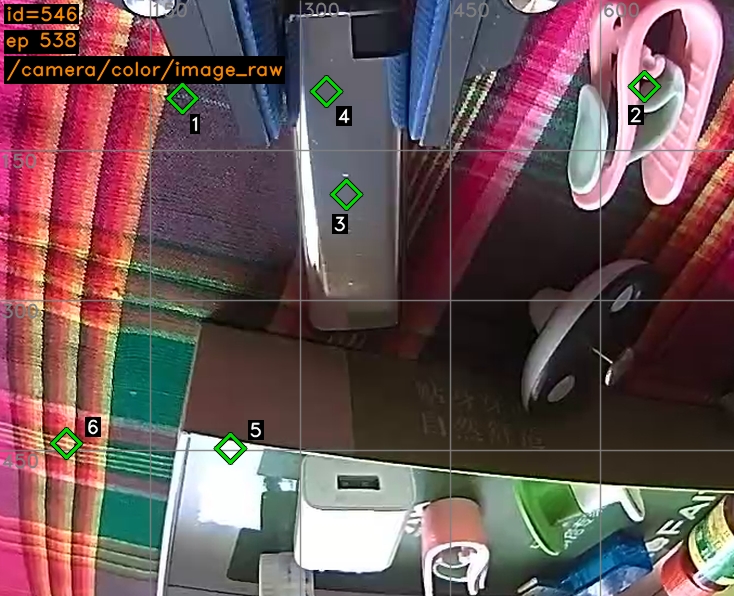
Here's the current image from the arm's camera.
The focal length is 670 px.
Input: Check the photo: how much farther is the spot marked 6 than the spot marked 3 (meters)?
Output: 0.06
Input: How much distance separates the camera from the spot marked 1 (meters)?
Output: 0.13
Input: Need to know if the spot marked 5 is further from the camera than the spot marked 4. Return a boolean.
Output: True
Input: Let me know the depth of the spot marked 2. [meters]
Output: 0.12
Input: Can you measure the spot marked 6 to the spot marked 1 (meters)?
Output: 0.12
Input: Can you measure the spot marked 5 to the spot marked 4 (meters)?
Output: 0.12
